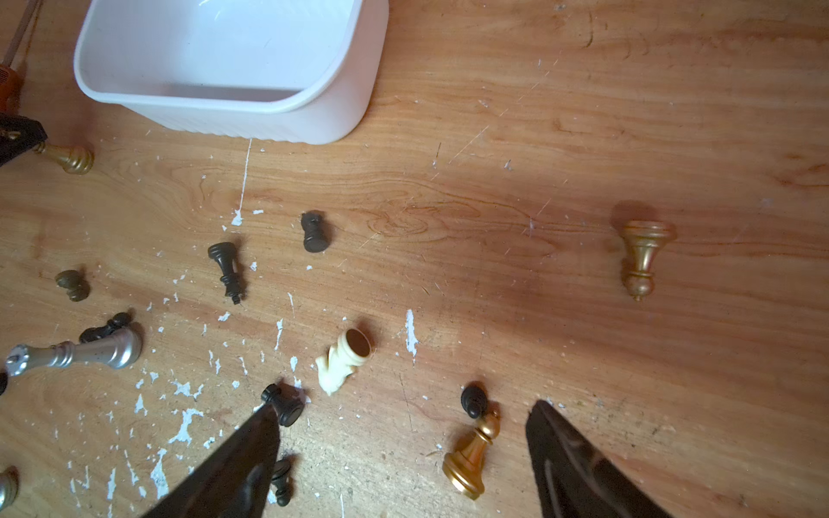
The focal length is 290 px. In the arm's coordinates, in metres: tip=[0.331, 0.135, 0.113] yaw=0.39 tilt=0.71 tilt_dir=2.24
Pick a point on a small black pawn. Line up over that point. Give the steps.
Small black pawn: at (473, 400)
Spot straight below the gripper: (443, 370)
Error right in the image ≈ 0.019 m
Error up in the image ≈ -0.014 m
Image right, in the arm's axes = (cos(yaw), sin(yaw)) = (cos(0.39), sin(0.39)) = (0.925, 0.380)
Image up, in the arm's axes = (-sin(yaw), cos(yaw)) = (-0.380, 0.925)
Move = error right × image right + error up × image up = 0.019 × (0.925, 0.380) + (-0.014) × (-0.380, 0.925) = (0.023, -0.006) m
Target = tip + move = (0.331, 0.135) + (0.023, -0.006) = (0.354, 0.129) m
Distance to move = √(0.023² + (-0.006)²) = 0.024 m
Lined up before moving (within 0.02 m)? 0.024 ≥ 0.02, so no
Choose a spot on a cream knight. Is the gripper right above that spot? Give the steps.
Cream knight: at (343, 361)
Spot straight below the gripper: (443, 370)
Error right in the image ≈ -0.063 m
Error up in the image ≈ 0.004 m
Image right, in the arm's axes = (cos(yaw), sin(yaw)) = (cos(0.39), sin(0.39)) = (0.925, 0.380)
Image up, in the arm's axes = (-sin(yaw), cos(yaw)) = (-0.380, 0.925)
Move = error right × image right + error up × image up = -0.063 × (0.925, 0.380) + 0.004 × (-0.380, 0.925) = (-0.060, -0.020) m
Target = tip + move = (0.331, 0.135) + (-0.060, -0.020) = (0.271, 0.115) m
Distance to move = √((-0.060)² + (-0.020)²) = 0.063 m
Lined up (within 0.02 m)? 0.063 ≥ 0.02, so no
